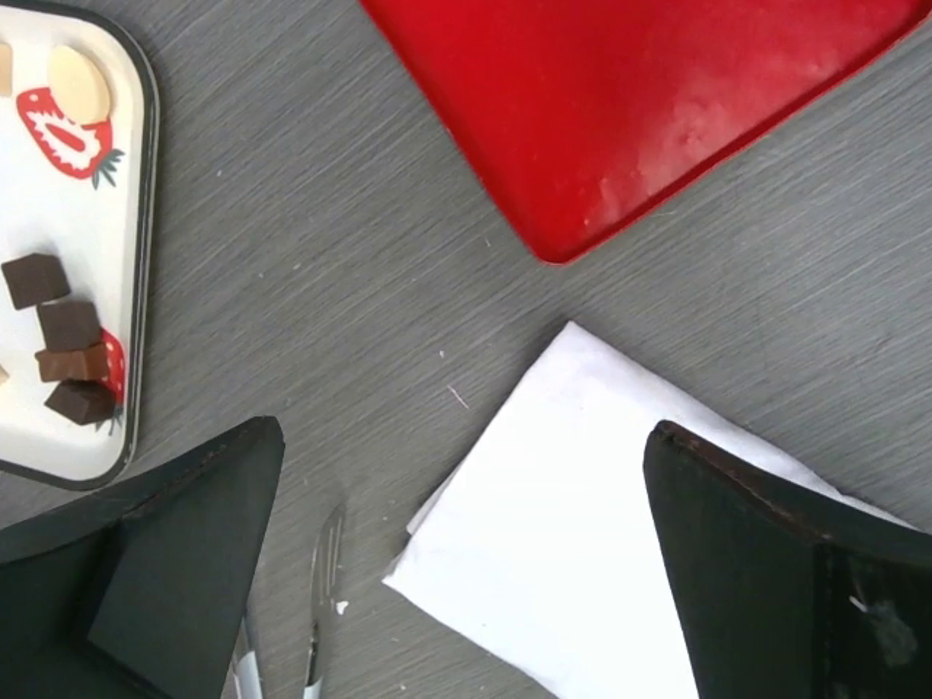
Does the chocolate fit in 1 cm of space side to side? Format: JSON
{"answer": false}
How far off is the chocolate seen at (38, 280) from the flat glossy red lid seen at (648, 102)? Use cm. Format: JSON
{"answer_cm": 33.5}
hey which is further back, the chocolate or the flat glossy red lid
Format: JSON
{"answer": "chocolate"}
